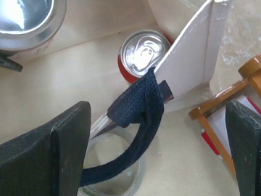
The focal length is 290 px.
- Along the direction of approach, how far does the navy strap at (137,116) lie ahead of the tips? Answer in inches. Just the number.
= 0.4
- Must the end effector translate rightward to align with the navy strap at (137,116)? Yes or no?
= no
